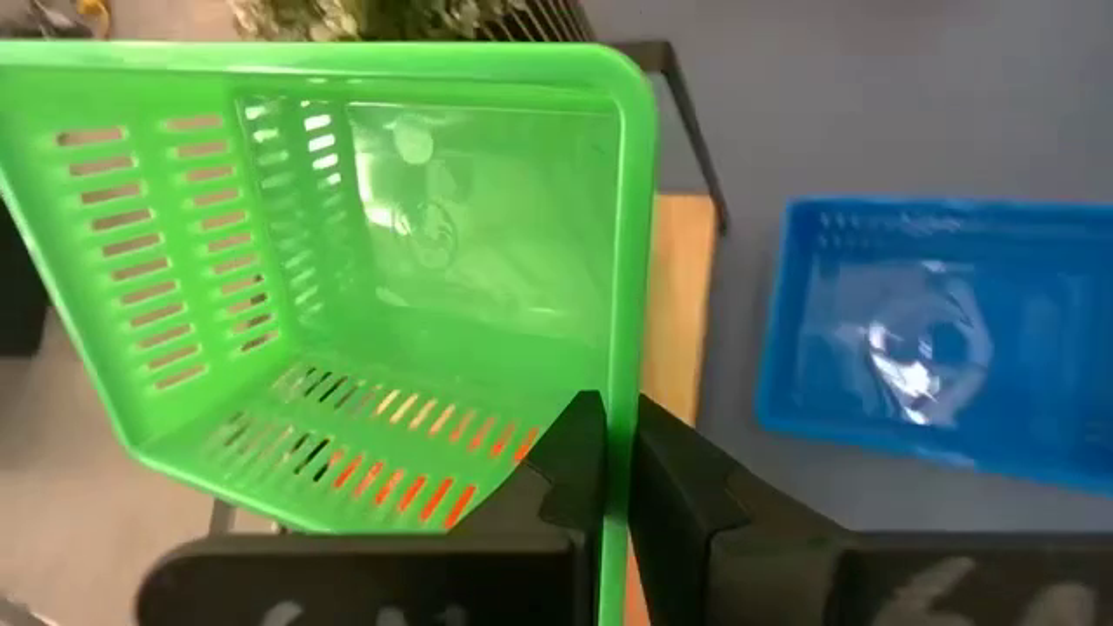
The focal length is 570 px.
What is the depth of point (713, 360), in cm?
33.1
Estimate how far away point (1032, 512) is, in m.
0.266
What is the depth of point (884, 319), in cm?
30.1
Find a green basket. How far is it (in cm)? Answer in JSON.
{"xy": [334, 223], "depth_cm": 18.0}
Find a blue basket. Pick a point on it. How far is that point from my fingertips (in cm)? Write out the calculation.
Where the fingertips would meet: pixel (613, 416), depth ≈ 11.0 cm
Blue basket: pixel (941, 331), depth ≈ 29.0 cm
Ahead = object depth - fingertip depth = 29.0 - 11.0 = 18.0 cm
Right of the fingertips ≈ 18.7 cm
Down from the fingertips ≈ -1.2 cm
Distance = sqrt(ahead^2 + right^2 + down^2) = sqrt(18.0^2 + 18.7^2 + (-1.2)^2) = 26.0 cm
